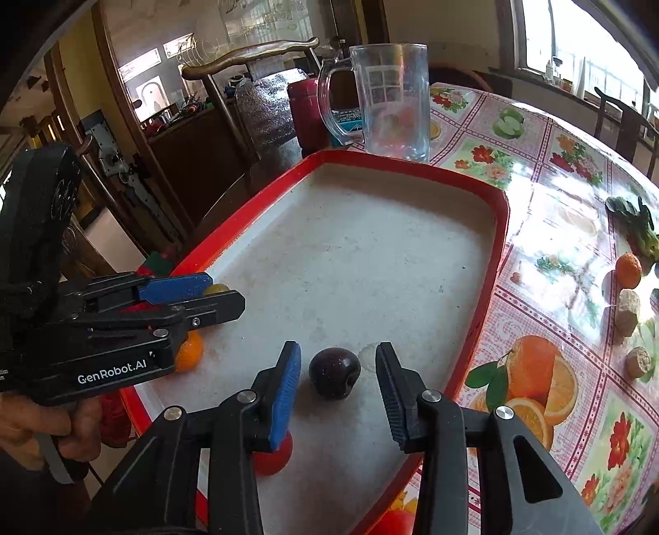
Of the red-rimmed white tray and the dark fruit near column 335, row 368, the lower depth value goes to the dark fruit.
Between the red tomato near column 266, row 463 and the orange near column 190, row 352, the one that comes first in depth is the red tomato.
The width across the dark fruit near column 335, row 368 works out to 0.025 metres.
